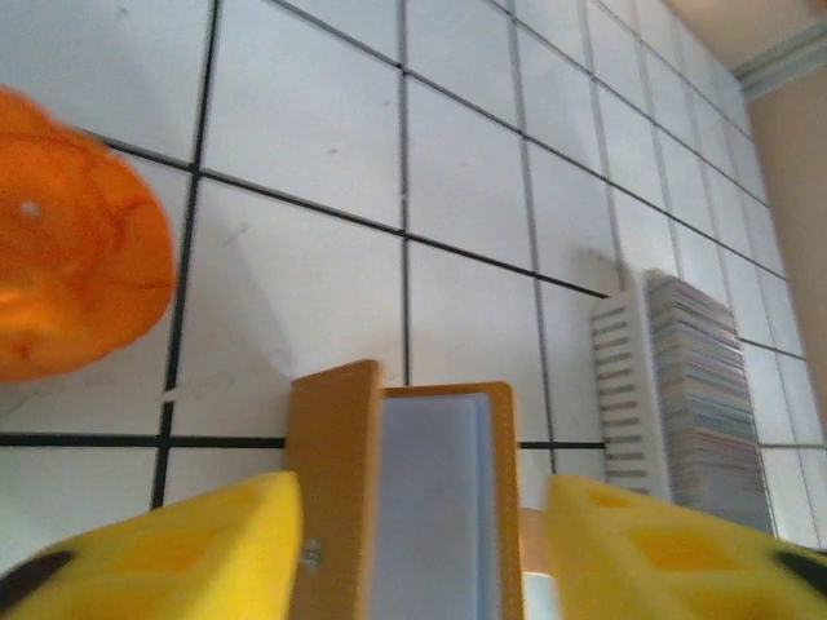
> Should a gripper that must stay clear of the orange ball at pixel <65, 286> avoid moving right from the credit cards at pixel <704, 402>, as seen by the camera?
no
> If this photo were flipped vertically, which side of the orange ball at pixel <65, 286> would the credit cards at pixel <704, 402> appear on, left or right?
right
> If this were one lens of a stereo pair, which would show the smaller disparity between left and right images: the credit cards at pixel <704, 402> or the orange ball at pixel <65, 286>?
the credit cards
